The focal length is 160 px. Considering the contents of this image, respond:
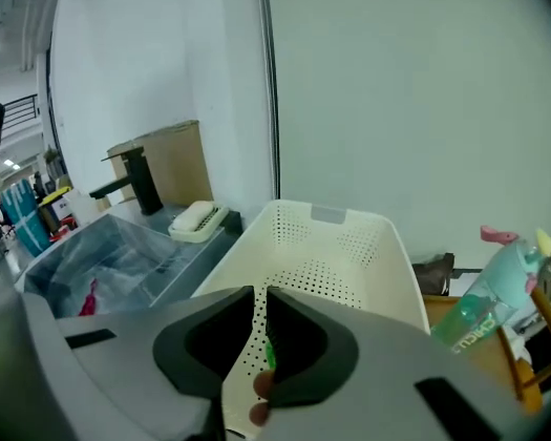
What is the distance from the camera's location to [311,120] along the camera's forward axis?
0.396 meters

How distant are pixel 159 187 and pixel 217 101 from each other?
1.076 feet

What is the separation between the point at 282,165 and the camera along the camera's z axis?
1.623 ft

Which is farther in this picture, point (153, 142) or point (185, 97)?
point (153, 142)

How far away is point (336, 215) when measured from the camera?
1.059 ft

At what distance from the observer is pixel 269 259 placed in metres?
0.366

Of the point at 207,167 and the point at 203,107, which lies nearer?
the point at 203,107

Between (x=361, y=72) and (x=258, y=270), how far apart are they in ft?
1.811

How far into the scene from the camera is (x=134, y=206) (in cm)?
39.5

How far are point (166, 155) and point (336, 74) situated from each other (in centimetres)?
50.7

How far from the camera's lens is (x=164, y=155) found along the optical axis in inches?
13.45

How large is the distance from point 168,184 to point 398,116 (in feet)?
2.213

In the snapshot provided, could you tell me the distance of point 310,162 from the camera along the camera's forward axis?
46.6 centimetres

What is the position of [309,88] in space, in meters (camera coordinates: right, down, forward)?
(0.100, -0.357, 0.348)

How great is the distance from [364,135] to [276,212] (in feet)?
1.086

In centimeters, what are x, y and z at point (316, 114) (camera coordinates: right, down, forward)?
(12.1, -29.3, 38.4)

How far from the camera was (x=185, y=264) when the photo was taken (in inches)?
8.51

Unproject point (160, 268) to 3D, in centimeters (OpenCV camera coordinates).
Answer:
(-17.6, 7.8, 20.6)

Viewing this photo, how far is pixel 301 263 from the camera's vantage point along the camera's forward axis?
0.375 m

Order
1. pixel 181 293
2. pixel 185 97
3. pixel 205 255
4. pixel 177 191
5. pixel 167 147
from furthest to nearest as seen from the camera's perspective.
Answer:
pixel 177 191
pixel 167 147
pixel 185 97
pixel 205 255
pixel 181 293

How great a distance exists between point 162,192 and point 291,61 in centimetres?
54.6

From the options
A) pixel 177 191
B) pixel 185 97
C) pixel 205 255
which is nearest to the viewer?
pixel 205 255

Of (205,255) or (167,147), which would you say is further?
(167,147)
